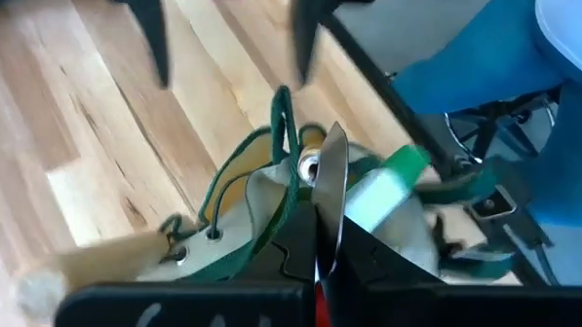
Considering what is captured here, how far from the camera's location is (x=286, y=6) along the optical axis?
0.36 m

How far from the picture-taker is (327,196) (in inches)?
3.57

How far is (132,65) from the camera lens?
31.8 cm

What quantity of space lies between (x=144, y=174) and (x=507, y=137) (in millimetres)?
1400

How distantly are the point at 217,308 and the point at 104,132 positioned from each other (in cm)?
30.9

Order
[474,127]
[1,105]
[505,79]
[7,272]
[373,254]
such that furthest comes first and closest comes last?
[474,127] → [505,79] → [1,105] → [7,272] → [373,254]

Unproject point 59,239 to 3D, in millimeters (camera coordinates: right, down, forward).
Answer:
(-193, 64, 257)

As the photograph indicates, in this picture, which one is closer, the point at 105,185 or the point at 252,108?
the point at 105,185

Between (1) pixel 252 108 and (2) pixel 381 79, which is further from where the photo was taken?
(2) pixel 381 79

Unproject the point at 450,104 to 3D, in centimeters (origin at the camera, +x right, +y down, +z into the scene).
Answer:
(48.0, -17.7, 95.3)

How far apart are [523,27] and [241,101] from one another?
2.395ft

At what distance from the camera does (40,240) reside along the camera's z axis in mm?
255

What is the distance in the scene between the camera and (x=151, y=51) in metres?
0.13

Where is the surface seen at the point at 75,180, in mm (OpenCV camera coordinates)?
(-191, 15, 274)

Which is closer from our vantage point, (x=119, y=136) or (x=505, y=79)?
(x=119, y=136)

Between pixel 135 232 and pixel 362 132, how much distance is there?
231mm

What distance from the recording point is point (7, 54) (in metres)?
0.30

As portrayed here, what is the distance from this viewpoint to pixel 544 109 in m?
1.26

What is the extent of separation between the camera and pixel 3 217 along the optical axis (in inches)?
10.13

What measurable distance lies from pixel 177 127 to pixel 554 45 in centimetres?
78.5

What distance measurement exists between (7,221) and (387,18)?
1.63m

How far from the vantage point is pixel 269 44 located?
345 millimetres

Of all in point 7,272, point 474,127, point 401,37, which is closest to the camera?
point 7,272
